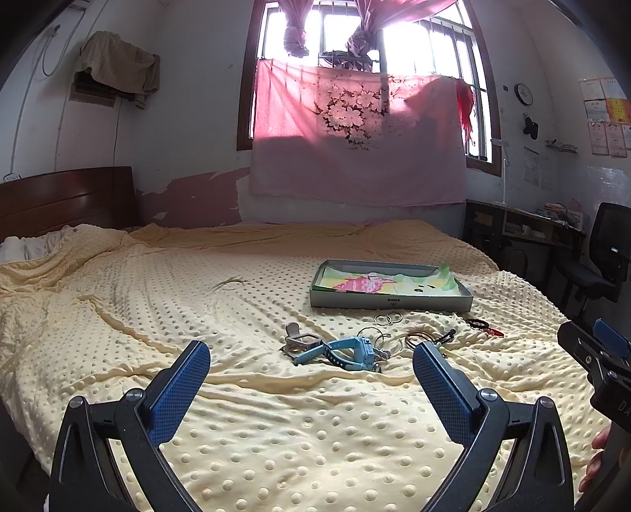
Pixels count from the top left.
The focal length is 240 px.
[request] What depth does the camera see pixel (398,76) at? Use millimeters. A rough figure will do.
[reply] 1080 mm.
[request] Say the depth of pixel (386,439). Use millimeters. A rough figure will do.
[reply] 180 mm.
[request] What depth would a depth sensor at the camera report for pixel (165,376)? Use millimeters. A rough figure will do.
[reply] 77 mm.
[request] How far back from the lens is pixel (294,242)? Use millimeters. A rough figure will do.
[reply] 1185 mm.
